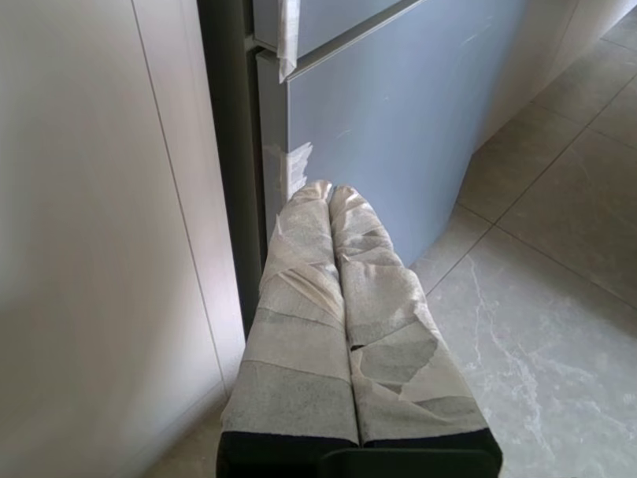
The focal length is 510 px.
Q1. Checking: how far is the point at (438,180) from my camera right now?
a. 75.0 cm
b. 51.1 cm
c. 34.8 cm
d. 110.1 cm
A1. d

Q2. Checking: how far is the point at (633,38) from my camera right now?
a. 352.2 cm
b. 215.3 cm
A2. b

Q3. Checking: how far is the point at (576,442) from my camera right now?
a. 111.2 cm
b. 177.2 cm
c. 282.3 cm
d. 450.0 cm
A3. a

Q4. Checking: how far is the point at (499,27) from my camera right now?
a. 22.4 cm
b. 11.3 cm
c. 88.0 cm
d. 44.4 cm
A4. c

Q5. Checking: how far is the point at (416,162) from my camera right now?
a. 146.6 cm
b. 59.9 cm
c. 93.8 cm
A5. c

